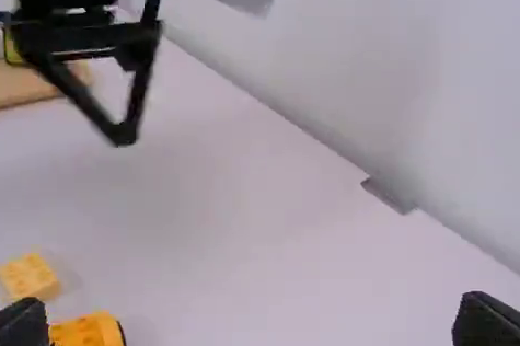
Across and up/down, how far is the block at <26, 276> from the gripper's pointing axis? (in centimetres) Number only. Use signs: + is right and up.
-16.6, -14.0
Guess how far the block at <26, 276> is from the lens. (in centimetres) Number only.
31.4
